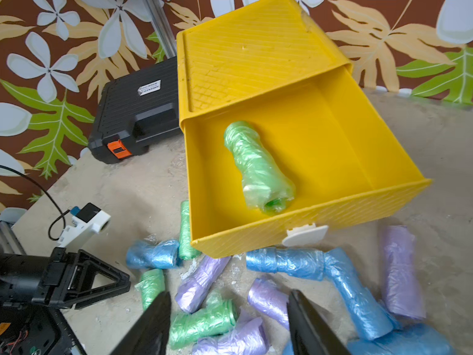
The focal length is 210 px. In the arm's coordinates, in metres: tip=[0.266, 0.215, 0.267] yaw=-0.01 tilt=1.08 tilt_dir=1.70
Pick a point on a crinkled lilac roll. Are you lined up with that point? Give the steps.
Crinkled lilac roll: pixel (402, 294)
Where the gripper would land if lowered straight down: (273, 324)
Error right in the image ≈ 0.165 m
Error up in the image ≈ 0.030 m
Image right, in the arm's axes = (cos(yaw), sin(yaw)) = (cos(-0.01), sin(-0.01)) = (1.000, -0.010)
Image up, in the arm's axes = (-sin(yaw), cos(yaw)) = (0.010, 1.000)
Move = error right · image right + error up · image up = 0.165 · (1.000, -0.010) + 0.030 · (0.010, 1.000) = (0.165, 0.028) m
Target = tip + move = (0.266, 0.215) + (0.165, 0.028) = (0.431, 0.243) m
Distance to move = √(0.165² + 0.028²) = 0.167 m
Lined up (within 0.02 m)? 0.167 ≥ 0.02, so no
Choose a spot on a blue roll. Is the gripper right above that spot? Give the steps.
Blue roll: pixel (146, 255)
Where the gripper would land if lowered straight down: (273, 324)
Error right in the image ≈ -0.213 m
Error up in the image ≈ 0.097 m
Image right, in the arm's axes = (cos(yaw), sin(yaw)) = (cos(-0.01), sin(-0.01)) = (1.000, -0.010)
Image up, in the arm's axes = (-sin(yaw), cos(yaw)) = (0.010, 1.000)
Move = error right · image right + error up · image up = -0.213 · (1.000, -0.010) + 0.097 · (0.010, 1.000) = (-0.212, 0.099) m
Target = tip + move = (0.266, 0.215) + (-0.212, 0.099) = (0.054, 0.314) m
Distance to move = √((-0.212)² + 0.099²) = 0.234 m
Lined up (within 0.02 m)? 0.234 ≥ 0.02, so no
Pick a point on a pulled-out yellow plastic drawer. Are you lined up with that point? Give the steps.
Pulled-out yellow plastic drawer: pixel (265, 72)
Where the gripper would land if lowered straight down: (273, 324)
Error right in the image ≈ 0.032 m (as if seen from straight overhead; perspective puts the point's pixel left of the landing spot)
Error up in the image ≈ 0.220 m
Image right, in the arm's axes = (cos(yaw), sin(yaw)) = (cos(-0.01), sin(-0.01)) = (1.000, -0.010)
Image up, in the arm's axes = (-sin(yaw), cos(yaw)) = (0.010, 1.000)
Move = error right · image right + error up · image up = 0.032 · (1.000, -0.010) + 0.220 · (0.010, 1.000) = (0.034, 0.220) m
Target = tip + move = (0.266, 0.215) + (0.034, 0.220) = (0.300, 0.435) m
Distance to move = √(0.034² + 0.220²) = 0.223 m
Lined up (within 0.02 m)? 0.223 ≥ 0.02, so no
